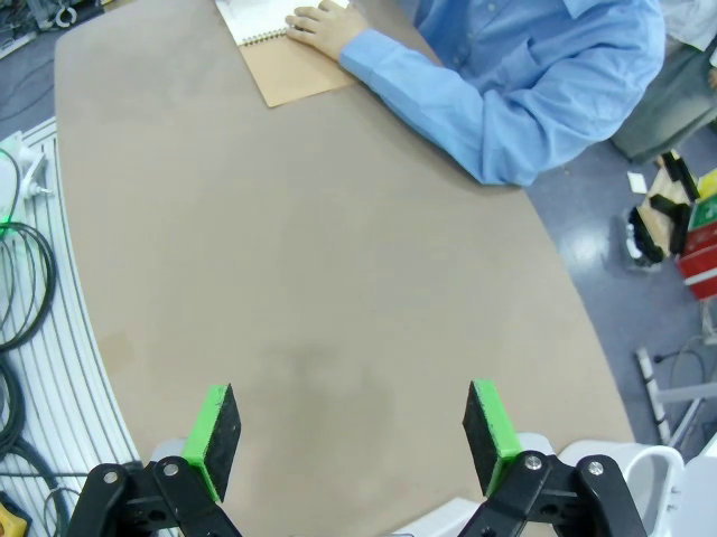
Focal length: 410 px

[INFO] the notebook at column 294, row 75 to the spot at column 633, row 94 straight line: 475 mm.
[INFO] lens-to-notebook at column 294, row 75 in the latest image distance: 530 mm.
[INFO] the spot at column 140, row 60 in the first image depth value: 506 mm.
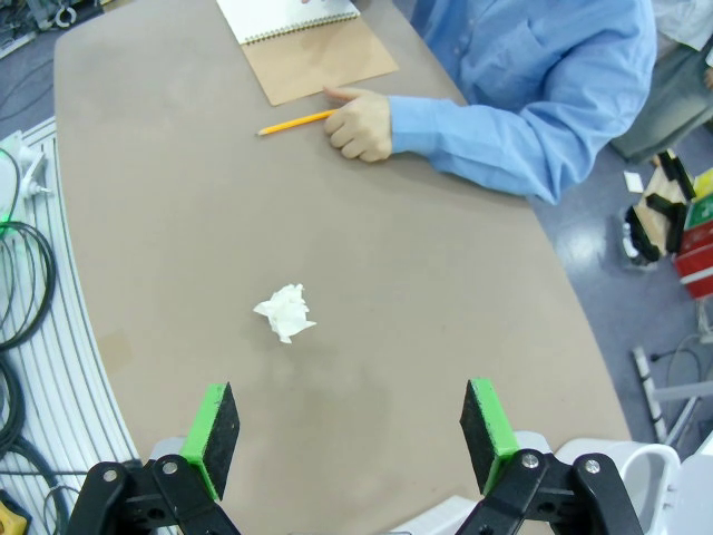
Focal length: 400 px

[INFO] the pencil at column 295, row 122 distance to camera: 504 mm.
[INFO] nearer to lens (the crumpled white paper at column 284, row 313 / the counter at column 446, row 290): The crumpled white paper.
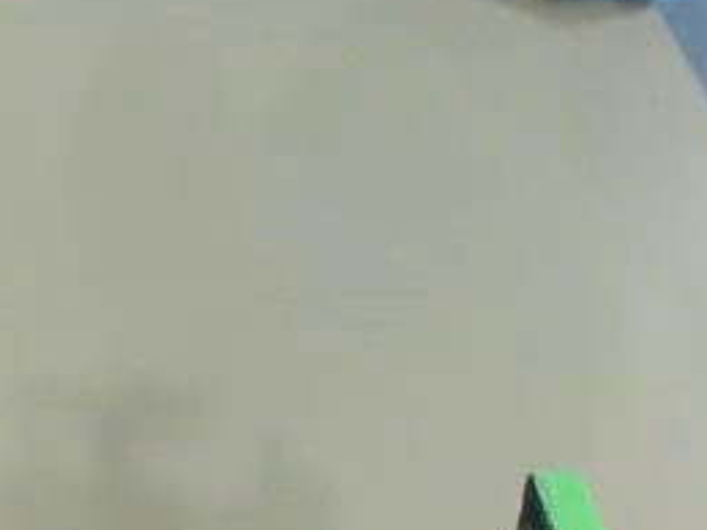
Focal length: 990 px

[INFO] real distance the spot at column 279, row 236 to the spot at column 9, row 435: 157 mm.
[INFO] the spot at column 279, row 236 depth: 472 mm.
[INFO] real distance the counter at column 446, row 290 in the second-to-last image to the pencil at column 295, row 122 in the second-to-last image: 291 mm.
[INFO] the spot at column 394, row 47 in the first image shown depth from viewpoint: 508 mm.
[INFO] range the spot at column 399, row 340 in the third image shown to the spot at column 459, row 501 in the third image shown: 83 mm.
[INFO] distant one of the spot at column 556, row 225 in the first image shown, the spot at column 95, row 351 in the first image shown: The spot at column 556, row 225 in the first image shown.
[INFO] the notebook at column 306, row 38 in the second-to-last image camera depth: 553 mm.
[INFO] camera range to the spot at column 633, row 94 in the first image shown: 412 mm.
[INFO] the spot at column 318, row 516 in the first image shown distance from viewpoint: 399 mm.
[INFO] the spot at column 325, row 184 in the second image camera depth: 496 mm.
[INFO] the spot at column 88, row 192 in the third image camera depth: 453 mm.
